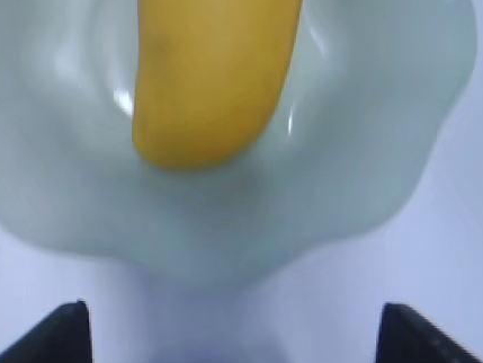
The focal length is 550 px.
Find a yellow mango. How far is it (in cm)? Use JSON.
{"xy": [215, 45], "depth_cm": 18.7}
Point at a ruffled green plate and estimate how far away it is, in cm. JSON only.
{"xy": [30, 203], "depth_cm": 24.1}
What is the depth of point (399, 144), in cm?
26.2
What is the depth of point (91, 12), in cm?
23.9
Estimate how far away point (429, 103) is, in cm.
26.3
